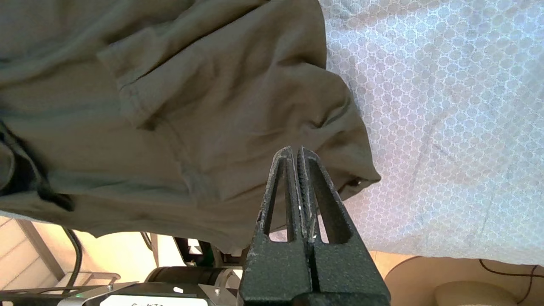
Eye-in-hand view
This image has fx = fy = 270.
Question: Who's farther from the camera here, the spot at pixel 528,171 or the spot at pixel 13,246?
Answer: spot at pixel 13,246

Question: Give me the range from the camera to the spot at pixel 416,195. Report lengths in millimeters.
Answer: 246

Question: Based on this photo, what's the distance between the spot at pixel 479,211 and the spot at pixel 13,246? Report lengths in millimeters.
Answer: 1742

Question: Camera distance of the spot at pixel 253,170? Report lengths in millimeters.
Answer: 235

